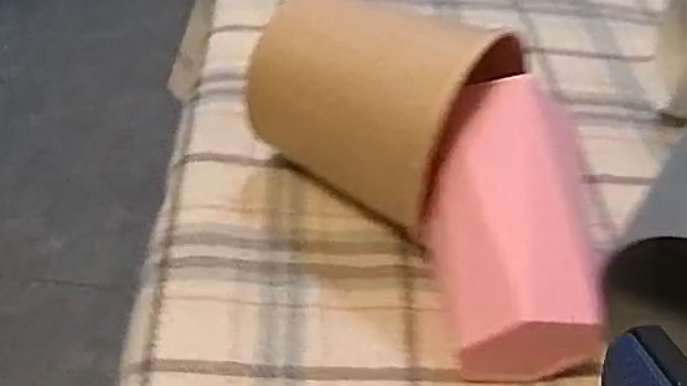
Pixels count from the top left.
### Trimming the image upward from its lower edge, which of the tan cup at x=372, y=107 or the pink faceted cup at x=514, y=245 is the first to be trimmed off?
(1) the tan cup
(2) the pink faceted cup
(2) the pink faceted cup

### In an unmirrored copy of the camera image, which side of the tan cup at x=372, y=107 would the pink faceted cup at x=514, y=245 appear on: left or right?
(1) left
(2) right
(2) right

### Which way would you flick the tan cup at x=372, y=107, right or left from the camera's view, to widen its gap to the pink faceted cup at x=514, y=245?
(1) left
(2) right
(1) left

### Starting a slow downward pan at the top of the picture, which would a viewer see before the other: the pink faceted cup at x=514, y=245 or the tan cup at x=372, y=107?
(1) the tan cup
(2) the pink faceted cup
(1) the tan cup

